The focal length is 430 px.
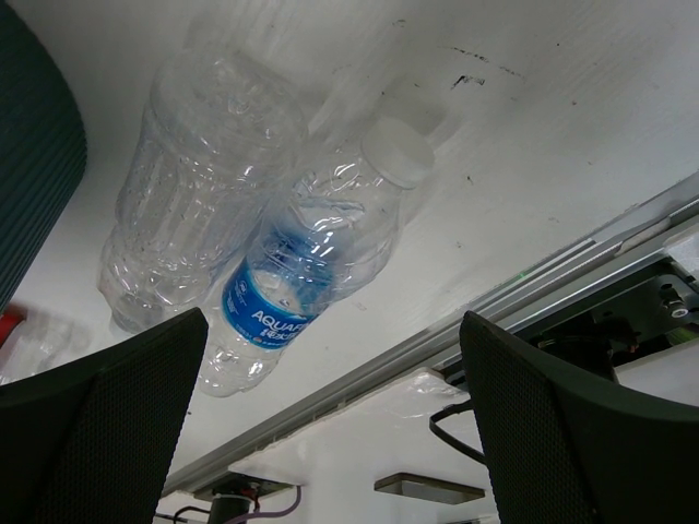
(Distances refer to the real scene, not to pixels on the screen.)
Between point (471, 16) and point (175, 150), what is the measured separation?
12.9cm

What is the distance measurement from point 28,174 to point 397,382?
1.077ft

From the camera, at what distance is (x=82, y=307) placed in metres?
0.346

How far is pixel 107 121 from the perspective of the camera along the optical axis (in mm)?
218

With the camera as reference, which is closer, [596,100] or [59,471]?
[59,471]

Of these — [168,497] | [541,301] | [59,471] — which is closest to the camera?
[59,471]

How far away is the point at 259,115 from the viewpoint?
19.8 cm

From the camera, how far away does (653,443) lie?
5.3 cm

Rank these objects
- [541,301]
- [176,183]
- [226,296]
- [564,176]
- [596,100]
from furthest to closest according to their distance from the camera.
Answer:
[541,301] > [226,296] > [564,176] > [596,100] > [176,183]

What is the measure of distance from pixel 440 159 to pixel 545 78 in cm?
6.0

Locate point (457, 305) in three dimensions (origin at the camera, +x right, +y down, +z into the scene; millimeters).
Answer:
(79, 27, 315)

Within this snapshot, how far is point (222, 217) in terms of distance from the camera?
0.183 m

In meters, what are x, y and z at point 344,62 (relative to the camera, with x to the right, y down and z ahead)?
(-0.002, -0.092, 0.190)

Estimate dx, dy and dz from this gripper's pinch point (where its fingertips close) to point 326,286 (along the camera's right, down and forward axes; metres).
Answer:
(-0.008, -0.006, 0.104)

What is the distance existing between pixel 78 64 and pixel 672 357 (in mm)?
457

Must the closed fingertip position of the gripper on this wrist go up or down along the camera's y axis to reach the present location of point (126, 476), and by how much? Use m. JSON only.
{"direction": "down", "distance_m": 0.032}

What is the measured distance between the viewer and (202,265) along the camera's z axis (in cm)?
20.8

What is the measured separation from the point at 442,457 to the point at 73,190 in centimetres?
51.5

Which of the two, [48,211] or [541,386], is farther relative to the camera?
[48,211]

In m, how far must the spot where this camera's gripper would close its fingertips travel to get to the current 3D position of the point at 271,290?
0.087

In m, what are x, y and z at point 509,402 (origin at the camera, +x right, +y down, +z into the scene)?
(0.038, 0.032, 0.102)

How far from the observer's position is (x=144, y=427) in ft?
0.352

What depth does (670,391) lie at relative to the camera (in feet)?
1.295

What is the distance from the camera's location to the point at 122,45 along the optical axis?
189 mm

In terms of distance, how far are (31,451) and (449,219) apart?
0.224 m

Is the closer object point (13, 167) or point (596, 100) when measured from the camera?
point (13, 167)

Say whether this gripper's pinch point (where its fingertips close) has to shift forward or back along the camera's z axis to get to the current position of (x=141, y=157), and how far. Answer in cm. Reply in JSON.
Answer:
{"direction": "forward", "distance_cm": 2.0}
